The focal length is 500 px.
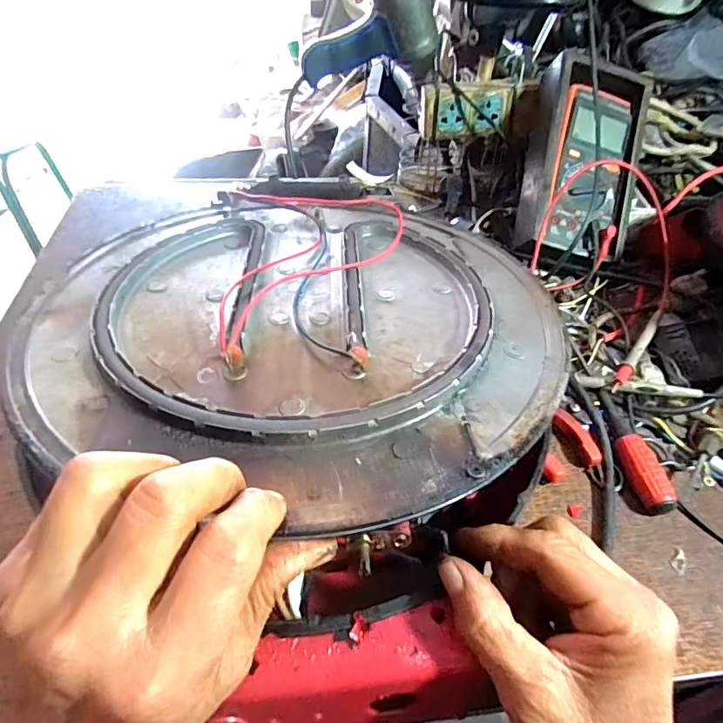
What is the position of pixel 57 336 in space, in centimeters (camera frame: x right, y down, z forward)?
(-18.0, -1.5, 29.4)

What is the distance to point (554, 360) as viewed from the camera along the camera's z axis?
0.953 feet

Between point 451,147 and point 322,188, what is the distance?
0.996 ft

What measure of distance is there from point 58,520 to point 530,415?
20.6 centimetres

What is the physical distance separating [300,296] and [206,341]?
0.238ft

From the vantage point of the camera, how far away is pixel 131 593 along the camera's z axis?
15.1 centimetres

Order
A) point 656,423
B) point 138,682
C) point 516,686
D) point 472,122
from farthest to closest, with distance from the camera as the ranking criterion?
point 472,122, point 656,423, point 516,686, point 138,682

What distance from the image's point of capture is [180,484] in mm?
165

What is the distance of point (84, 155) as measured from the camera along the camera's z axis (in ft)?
7.25

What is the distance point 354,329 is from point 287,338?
0.04 meters

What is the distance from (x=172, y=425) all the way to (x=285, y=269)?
0.16m

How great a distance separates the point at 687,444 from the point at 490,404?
9.08 inches

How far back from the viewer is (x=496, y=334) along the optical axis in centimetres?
30.7

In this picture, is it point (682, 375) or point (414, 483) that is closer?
point (414, 483)

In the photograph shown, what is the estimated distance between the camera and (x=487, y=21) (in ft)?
1.77

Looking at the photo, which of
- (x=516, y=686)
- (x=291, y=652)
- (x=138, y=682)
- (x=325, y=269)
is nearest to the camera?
(x=138, y=682)

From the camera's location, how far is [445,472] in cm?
22.4

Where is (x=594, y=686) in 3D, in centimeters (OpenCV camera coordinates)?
(9.2, 12.8, 19.6)

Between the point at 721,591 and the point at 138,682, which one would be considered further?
the point at 721,591

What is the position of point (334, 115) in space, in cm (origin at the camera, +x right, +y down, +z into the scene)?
(-10.0, -93.1, 187.8)

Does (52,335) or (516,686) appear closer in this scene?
(516,686)

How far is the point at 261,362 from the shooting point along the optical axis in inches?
11.07

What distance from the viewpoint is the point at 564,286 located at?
0.52 meters
